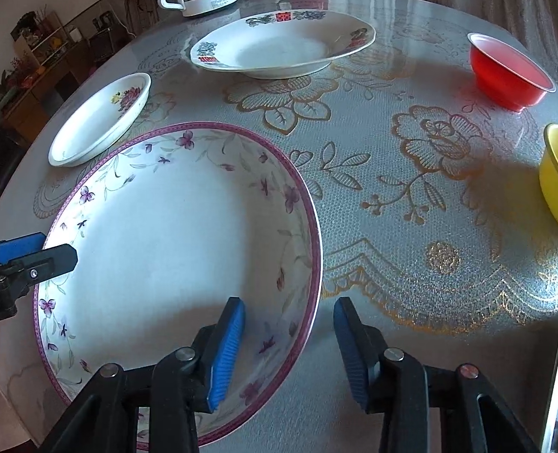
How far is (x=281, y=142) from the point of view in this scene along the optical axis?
0.186m

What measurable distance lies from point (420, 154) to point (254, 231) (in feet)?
0.420

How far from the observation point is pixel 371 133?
0.179m

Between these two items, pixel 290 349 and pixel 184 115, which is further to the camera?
pixel 184 115

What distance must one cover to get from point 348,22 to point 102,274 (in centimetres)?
35.2

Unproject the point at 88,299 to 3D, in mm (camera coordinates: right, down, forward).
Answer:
(-134, 49, 143)

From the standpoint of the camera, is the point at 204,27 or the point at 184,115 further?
the point at 204,27

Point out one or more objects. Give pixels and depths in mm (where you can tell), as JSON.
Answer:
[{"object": "round table", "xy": [401, 201], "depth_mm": 149}, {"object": "red bowl", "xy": [508, 72]}, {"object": "rose-patterned plate", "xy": [96, 123], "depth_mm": 257}]

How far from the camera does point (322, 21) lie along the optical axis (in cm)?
25.4

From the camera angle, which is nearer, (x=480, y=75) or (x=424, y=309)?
(x=424, y=309)

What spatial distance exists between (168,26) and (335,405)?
72.8 centimetres

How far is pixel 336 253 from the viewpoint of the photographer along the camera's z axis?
140 mm

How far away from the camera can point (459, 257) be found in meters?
0.126

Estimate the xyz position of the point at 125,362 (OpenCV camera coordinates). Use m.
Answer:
(-0.091, 0.079, 0.120)

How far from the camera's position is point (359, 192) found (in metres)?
0.157

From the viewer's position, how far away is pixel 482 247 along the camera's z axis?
0.126 meters

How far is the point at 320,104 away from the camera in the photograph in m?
0.203

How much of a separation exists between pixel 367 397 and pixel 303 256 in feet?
0.234
